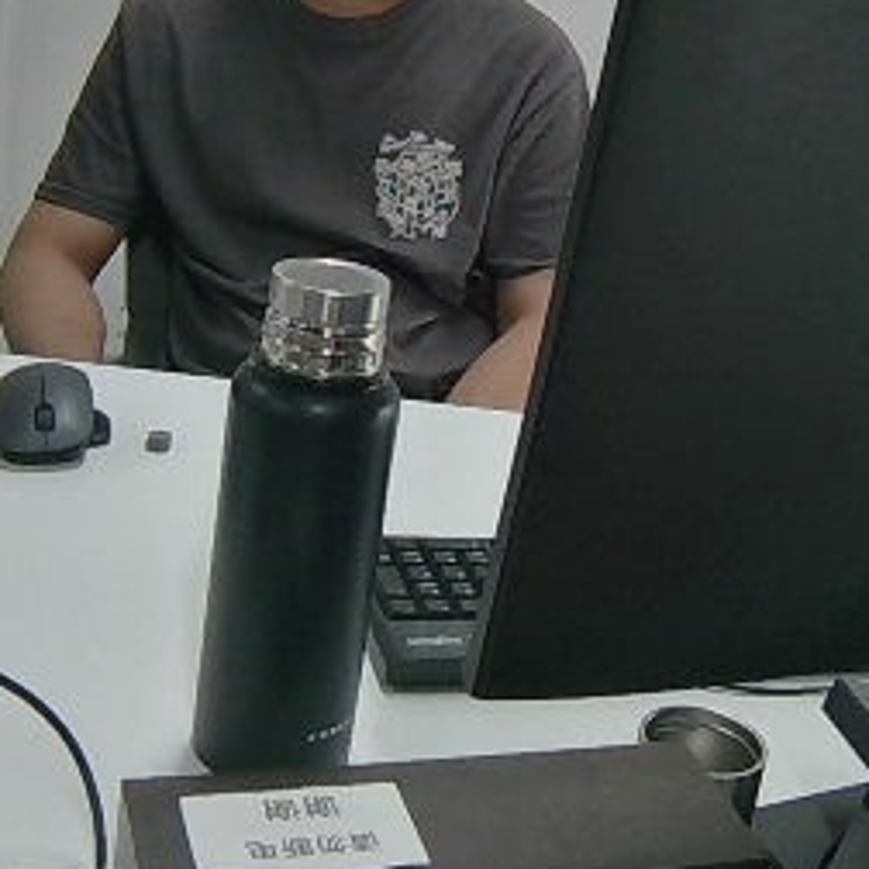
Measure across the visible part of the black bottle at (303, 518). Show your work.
True size ≈ 6.5 cm
Endpoints: (220, 508), (377, 528)
Apparent size = √((377 - 220)² + (528 - 508)²) = 158 px
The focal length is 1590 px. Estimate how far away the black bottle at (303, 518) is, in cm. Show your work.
Depth = focal length × true size / apparent size = 1590 × 6.5 / 158 = 65.4 cm
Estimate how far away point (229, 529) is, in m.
0.663
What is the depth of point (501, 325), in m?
1.492
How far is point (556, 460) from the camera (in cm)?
50.6
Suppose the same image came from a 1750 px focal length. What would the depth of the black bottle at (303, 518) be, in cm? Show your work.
Depth = focal length × true size / apparent size = 1750 × 6.5 / 158 = 72.0 cm
